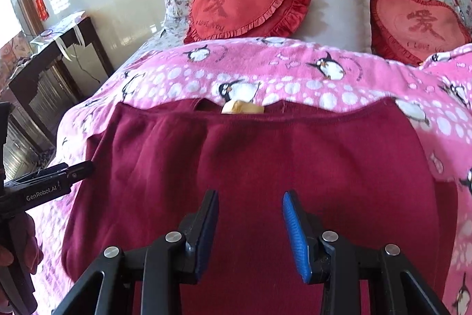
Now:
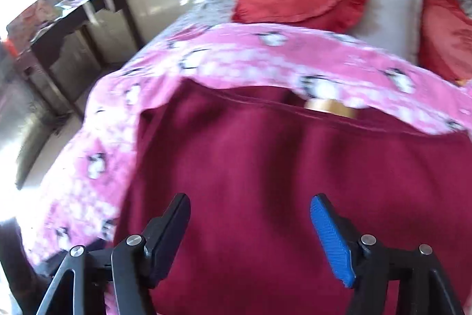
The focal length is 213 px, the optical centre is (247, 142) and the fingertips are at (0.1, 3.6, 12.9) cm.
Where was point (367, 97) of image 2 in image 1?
[283, 91]
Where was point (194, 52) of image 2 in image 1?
[134, 78]
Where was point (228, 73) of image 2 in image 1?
[157, 93]
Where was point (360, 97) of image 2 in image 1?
[276, 92]
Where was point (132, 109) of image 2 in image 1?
[85, 136]
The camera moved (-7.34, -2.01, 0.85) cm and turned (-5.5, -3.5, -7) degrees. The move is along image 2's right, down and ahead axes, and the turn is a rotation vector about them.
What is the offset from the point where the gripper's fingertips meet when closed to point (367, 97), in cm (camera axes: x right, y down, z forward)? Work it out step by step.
In image 1: (283, 91)
Lens distortion: too large to triangulate
Depth ≈ 21.0 cm
Right of the camera ≈ 13.6 cm
Down from the camera ≈ -5.2 cm
From the fingertips = (right, down, depth) - fingertips = (13.6, -5.2, 21.0) - (0.1, 3.6, 12.9) = (13.5, -8.8, 8.1) cm
Is that point where the fingertips would close? no
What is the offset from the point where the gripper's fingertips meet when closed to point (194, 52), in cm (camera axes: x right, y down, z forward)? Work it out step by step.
In image 1: (134, 78)
Lens distortion: too large to triangulate
Depth ≈ 30.1 cm
Right of the camera ≈ -8.2 cm
Down from the camera ≈ -14.0 cm
From the fingertips = (right, down, depth) - fingertips = (-8.2, -14.0, 30.1) - (0.1, 3.6, 12.9) = (-8.3, -17.6, 17.2) cm
Is that point where the fingertips would close? no
